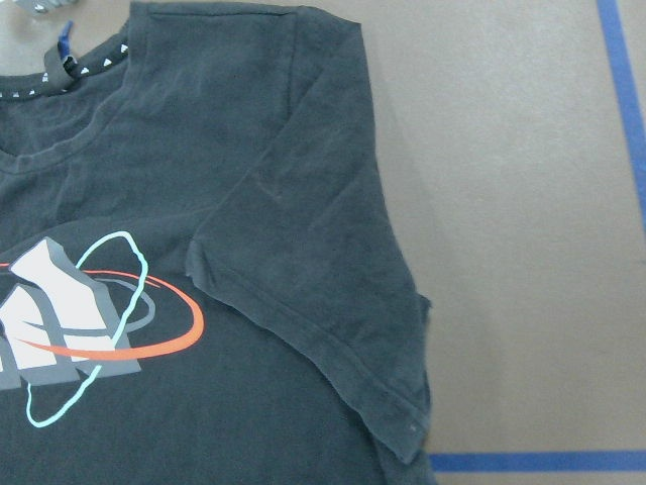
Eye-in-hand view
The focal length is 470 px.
What's the depth to the point at <209, 17>?
A: 35.2 cm
B: 14.9 cm
C: 9.7 cm
D: 22.9 cm
Answer: A: 35.2 cm
So which is further, the point at <352, 160> or the point at <9, 162>?
A: the point at <9, 162>
B: the point at <352, 160>
Answer: A: the point at <9, 162>
Can you tell how far the point at <539, 344> is from the camera?
A: 24.6 cm
B: 51.6 cm
C: 107.9 cm
Answer: A: 24.6 cm
